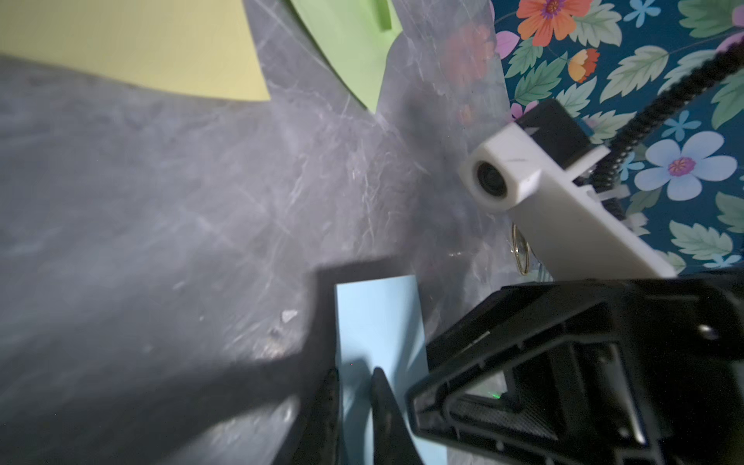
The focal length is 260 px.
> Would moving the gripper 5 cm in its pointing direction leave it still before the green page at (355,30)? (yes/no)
Yes
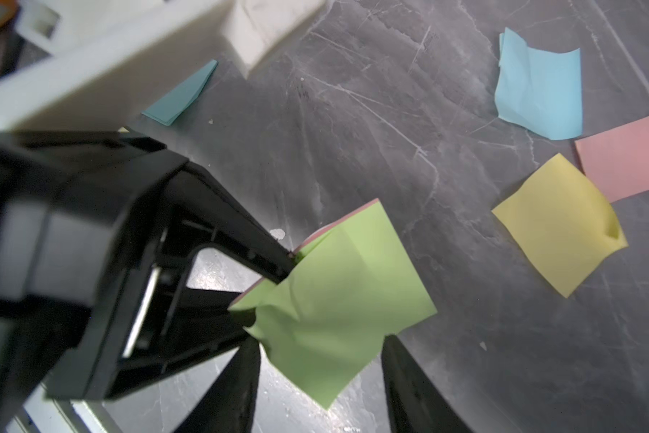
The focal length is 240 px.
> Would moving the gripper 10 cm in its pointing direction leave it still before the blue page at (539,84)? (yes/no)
Yes
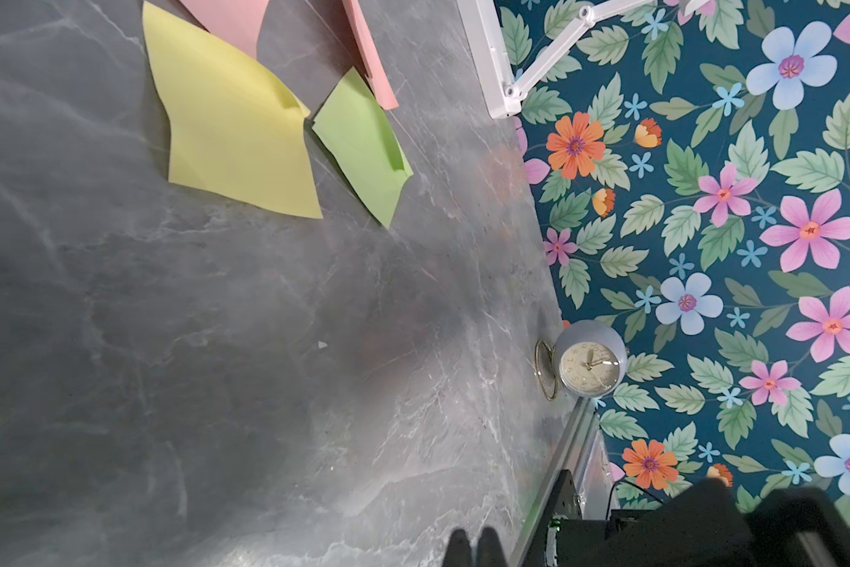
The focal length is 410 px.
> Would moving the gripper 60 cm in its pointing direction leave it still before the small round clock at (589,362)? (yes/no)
No
